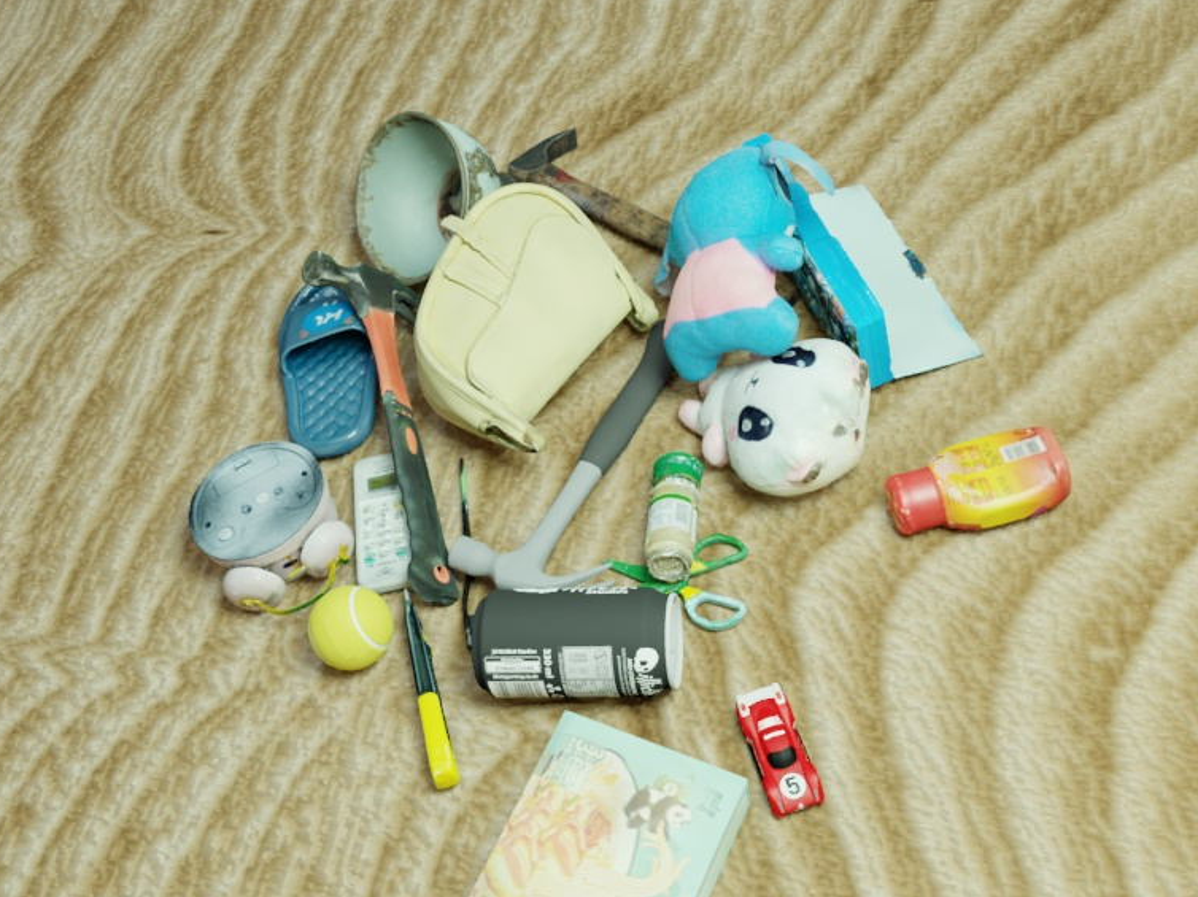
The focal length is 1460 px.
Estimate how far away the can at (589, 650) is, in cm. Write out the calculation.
Edge pixels: (469, 648), (684, 644)
Actual size across the line of sight ≈ 15.8 cm
Size in pixels = √((684 − 469)² + (648 − 644)²) = 215 px
Distance = focal length × actual size / size in pixels = 1460 × 15.8 / 215 = 107.3 cm
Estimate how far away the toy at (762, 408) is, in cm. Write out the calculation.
Edge pixels: (677, 417), (868, 417)
Actual size across the line of sight ≈ 15.4 cm
Size in pixels = 868 − 677 = 191 px
Distance = focal length × actual size / size in pixels = 1460 × 15.4 / 191 = 117.7 cm
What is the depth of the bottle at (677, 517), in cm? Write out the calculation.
Edge pixels: (678, 451), (666, 583)
Actual size across the line of sight ≈ 10.4 cm
Size in pixels = √((678 − 666)² + (583 − 451)²) = 133 px
Distance = focal length × actual size / size in pixels = 1460 × 10.4 / 133 = 114.2 cm
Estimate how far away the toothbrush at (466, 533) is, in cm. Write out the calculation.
Edge pixels: (464, 459), (467, 650)
Actual size across the line of sight ≈ 15.5 cm
Size in pixels = √((467 − 464)² + (650 − 459)²) = 191 px
Distance = focal length × actual size / size in pixels = 1460 × 15.5 / 191 = 118.5 cm
